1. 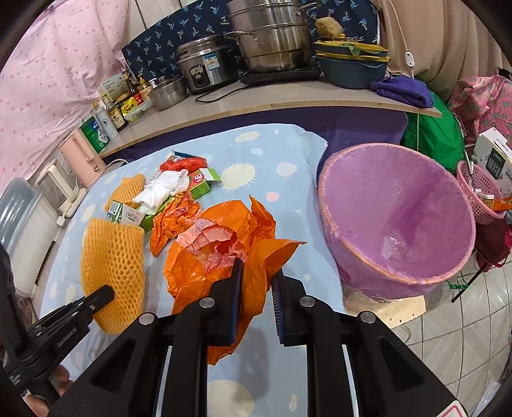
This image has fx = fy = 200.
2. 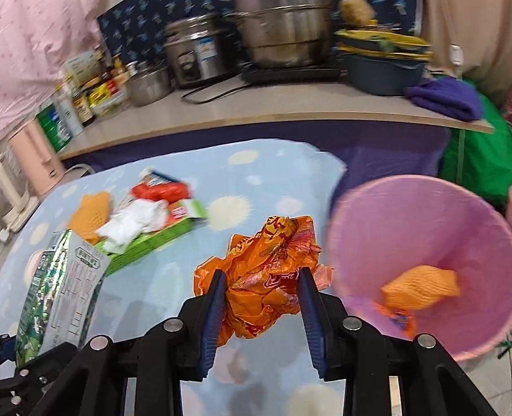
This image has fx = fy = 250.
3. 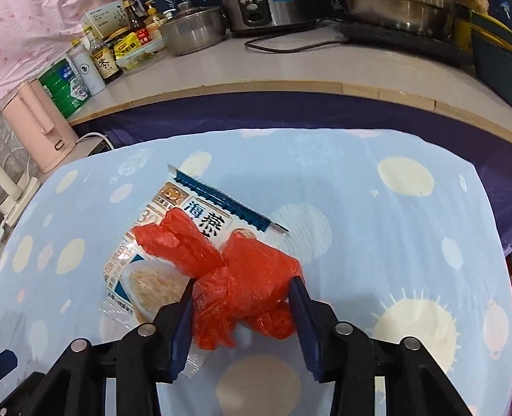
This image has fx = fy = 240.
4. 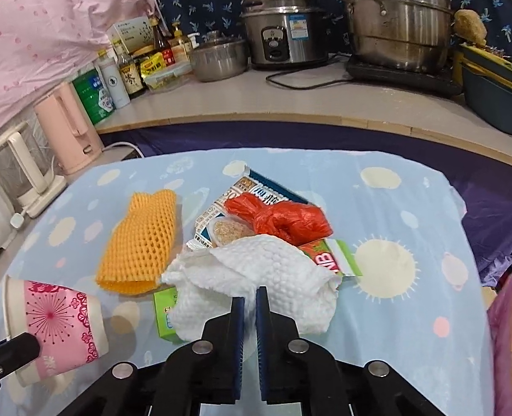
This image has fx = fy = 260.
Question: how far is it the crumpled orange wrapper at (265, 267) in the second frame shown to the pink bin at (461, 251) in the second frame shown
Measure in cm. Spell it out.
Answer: thirty-four centimetres

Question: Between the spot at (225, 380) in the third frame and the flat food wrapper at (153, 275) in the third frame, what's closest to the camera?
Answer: the spot at (225, 380) in the third frame

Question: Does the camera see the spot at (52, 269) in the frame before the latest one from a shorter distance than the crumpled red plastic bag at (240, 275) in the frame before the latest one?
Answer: no

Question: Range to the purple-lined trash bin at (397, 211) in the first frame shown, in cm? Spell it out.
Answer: thirty-two centimetres

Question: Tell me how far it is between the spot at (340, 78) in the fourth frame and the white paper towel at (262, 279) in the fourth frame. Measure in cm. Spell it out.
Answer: fifty-nine centimetres

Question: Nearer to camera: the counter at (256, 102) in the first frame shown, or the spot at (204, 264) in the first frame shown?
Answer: the spot at (204, 264) in the first frame shown

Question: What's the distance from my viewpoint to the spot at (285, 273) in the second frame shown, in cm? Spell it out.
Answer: eleven centimetres

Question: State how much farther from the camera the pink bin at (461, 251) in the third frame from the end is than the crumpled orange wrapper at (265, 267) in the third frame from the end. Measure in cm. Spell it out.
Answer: sixteen centimetres

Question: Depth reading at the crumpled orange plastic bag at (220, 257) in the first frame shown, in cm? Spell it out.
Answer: twelve centimetres

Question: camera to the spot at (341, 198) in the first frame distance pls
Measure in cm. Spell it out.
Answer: twenty-nine centimetres

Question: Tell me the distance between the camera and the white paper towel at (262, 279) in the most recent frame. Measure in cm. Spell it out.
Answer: thirteen centimetres

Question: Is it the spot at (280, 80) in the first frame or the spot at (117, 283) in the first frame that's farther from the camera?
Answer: the spot at (280, 80) in the first frame

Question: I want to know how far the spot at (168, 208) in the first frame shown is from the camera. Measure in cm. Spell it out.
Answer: twenty-seven centimetres

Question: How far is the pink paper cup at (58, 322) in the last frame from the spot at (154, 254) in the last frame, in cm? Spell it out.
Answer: eleven centimetres

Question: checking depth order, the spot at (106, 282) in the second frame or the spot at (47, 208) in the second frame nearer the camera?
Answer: the spot at (106, 282) in the second frame

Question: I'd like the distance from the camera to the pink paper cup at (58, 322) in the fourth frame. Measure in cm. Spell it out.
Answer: thirteen centimetres

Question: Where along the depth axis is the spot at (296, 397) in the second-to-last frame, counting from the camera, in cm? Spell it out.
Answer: ten centimetres

